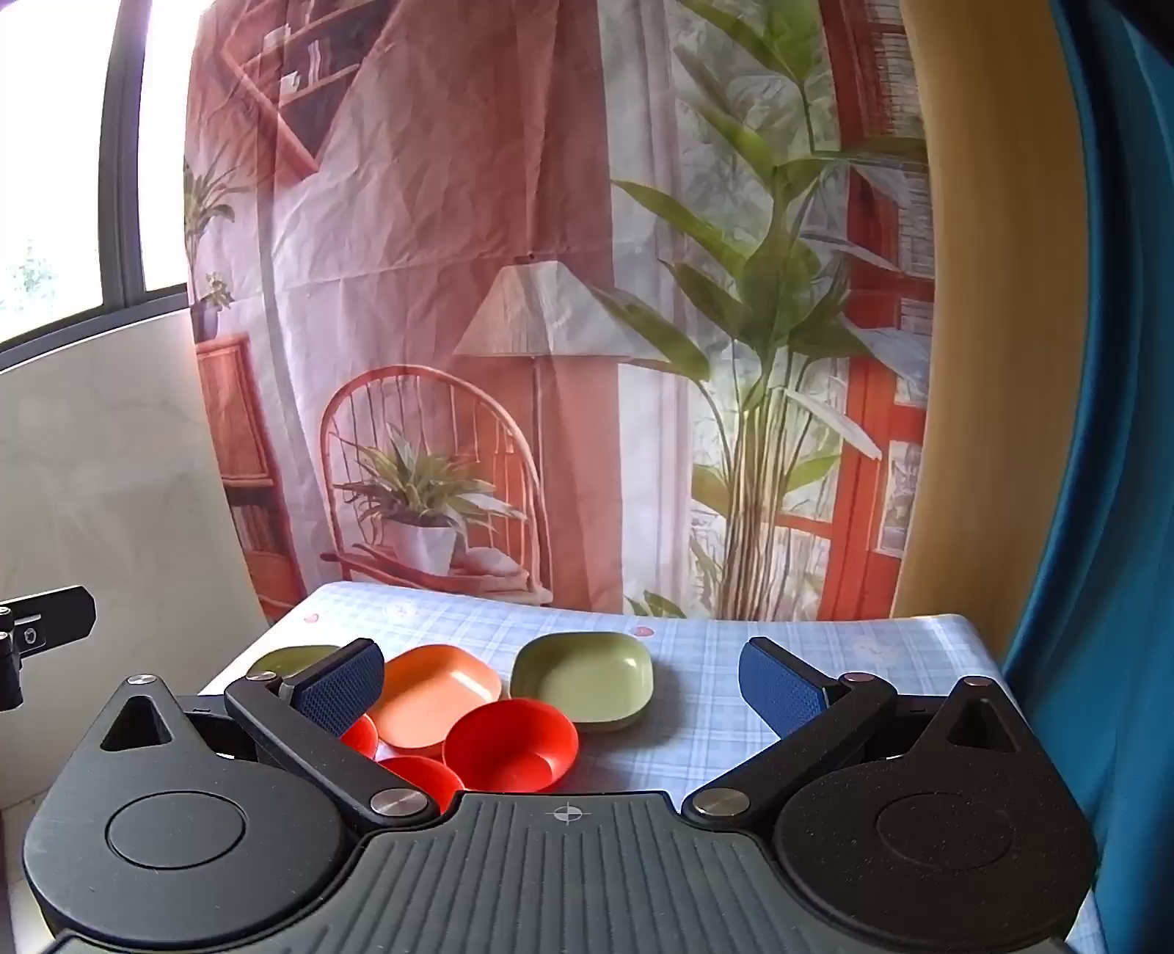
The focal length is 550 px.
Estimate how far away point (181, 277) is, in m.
1.04
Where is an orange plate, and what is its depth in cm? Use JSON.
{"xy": [438, 684], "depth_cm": 58.6}
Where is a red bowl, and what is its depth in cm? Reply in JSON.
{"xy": [511, 743], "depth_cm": 48.6}
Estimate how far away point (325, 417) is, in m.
0.85
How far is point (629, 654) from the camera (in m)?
0.59
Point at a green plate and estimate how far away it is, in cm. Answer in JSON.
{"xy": [596, 677], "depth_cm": 58.7}
